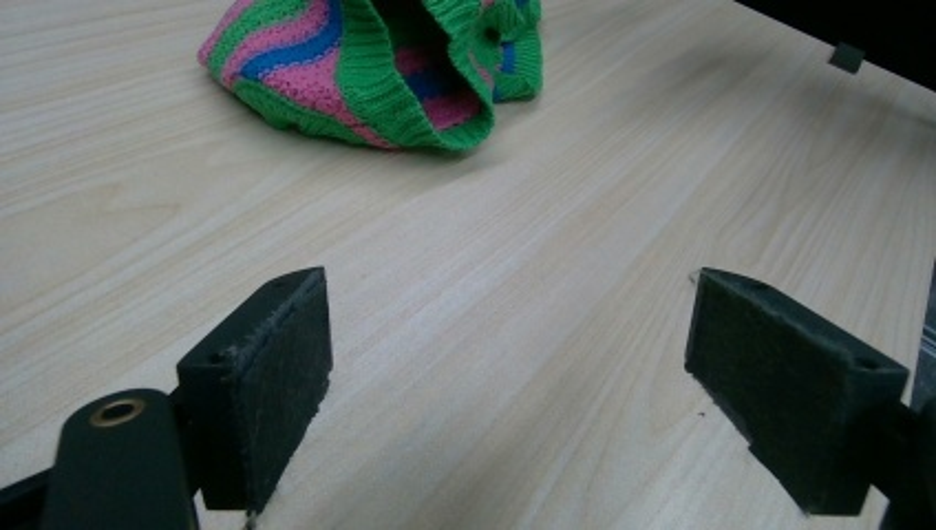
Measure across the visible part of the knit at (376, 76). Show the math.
True span ≈ 15.9 cm
Edges: (213, 76), (541, 76)
Span in the image = 541 - 213 = 328 px
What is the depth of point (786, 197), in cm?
23.5
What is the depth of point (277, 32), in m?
0.191
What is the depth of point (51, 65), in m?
0.203
